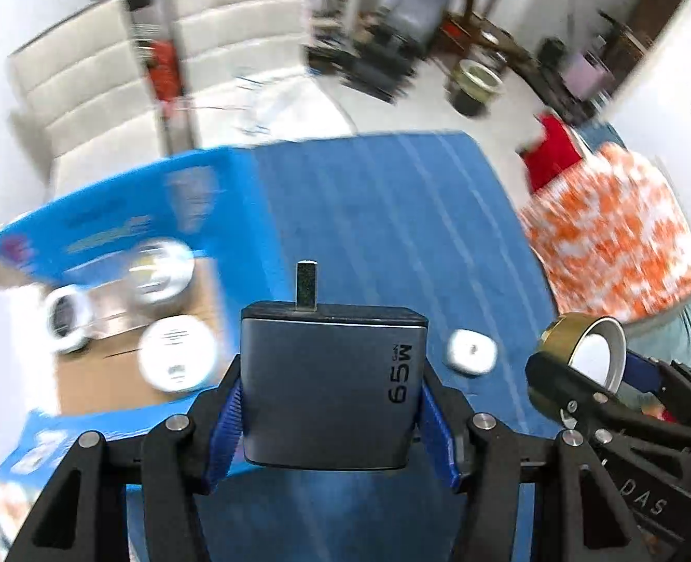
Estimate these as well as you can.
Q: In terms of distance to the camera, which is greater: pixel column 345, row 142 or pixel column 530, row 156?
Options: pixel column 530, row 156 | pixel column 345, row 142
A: pixel column 530, row 156
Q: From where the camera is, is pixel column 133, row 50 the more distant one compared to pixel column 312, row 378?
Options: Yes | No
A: Yes
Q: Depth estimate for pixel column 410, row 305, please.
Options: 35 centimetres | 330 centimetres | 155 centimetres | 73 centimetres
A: 35 centimetres
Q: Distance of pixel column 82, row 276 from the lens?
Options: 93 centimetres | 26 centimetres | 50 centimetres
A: 26 centimetres
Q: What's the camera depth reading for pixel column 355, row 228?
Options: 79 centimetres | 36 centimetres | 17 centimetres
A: 36 centimetres
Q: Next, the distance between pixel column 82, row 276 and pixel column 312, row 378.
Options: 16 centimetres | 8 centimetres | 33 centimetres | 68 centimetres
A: 33 centimetres
